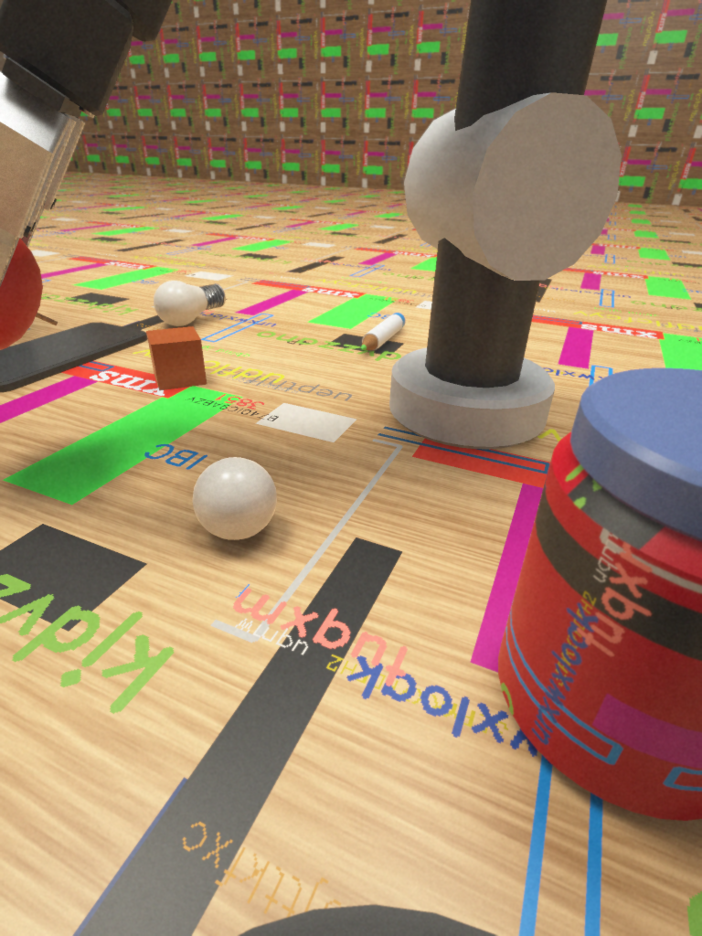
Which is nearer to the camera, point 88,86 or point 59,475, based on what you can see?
point 88,86

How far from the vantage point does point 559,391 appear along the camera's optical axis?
1.387ft

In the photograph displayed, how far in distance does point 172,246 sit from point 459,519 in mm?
946

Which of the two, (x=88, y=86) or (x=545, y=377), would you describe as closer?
(x=88, y=86)

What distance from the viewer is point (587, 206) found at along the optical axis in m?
0.274

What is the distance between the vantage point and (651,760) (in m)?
0.133

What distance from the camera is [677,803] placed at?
14.0 centimetres

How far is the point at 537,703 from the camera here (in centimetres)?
15.5

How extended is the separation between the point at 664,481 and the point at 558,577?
41 millimetres

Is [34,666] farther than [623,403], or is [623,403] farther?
[34,666]

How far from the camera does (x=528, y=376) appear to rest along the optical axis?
355 millimetres

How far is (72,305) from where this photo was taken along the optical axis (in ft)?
1.996

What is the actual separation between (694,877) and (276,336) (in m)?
0.491

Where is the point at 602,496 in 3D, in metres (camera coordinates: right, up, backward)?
(0.060, -0.007, -0.122)

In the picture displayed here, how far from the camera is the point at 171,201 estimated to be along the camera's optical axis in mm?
1808

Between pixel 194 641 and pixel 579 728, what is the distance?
137 millimetres

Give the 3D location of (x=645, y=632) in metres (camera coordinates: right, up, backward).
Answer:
(0.068, -0.038, -0.118)

